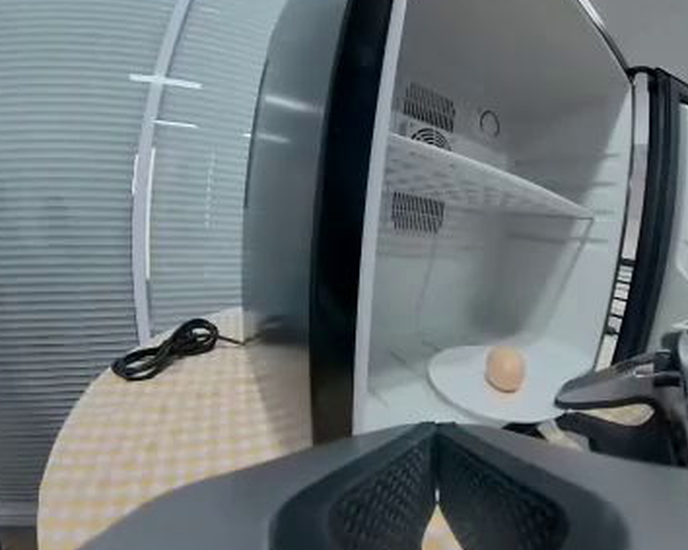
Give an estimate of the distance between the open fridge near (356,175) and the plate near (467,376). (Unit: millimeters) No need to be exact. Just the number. 251
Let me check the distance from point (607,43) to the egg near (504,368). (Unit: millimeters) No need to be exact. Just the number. 392
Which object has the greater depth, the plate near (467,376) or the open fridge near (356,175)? plate
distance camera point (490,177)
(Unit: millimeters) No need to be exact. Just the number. 211
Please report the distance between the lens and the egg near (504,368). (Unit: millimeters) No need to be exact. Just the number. 253
